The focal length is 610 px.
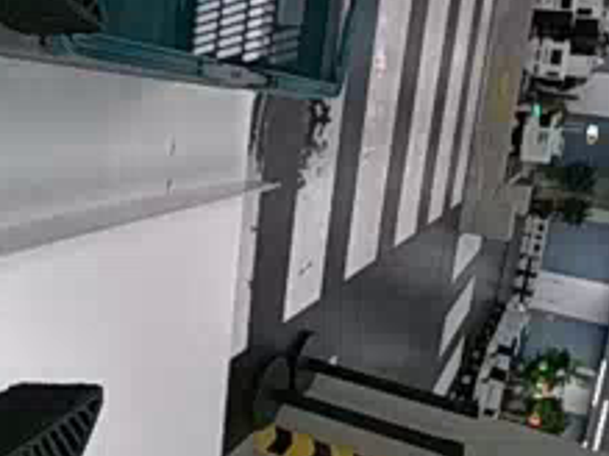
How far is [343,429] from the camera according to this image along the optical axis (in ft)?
9.151

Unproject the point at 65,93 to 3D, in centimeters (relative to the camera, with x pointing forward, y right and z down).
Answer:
(44.2, -17.3, -9.8)

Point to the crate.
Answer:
[145,57]

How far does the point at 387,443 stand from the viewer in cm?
273.1

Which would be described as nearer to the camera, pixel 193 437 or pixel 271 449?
pixel 193 437

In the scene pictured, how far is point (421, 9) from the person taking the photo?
12.232 ft

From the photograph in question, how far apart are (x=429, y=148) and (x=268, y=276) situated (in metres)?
2.521

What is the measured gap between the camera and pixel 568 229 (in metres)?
14.498

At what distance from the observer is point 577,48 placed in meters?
8.767

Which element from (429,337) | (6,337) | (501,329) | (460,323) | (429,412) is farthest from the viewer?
(501,329)

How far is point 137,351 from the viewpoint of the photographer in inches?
22.86

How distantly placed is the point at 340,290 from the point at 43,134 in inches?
120.00

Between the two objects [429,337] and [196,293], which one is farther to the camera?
[429,337]

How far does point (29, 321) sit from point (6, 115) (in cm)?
15.2

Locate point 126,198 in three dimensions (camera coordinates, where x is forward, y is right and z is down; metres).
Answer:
(0.521, -0.151, -0.025)

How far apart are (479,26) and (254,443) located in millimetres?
4409

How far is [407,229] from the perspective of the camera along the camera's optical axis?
4.488 metres

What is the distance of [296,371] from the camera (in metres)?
2.967
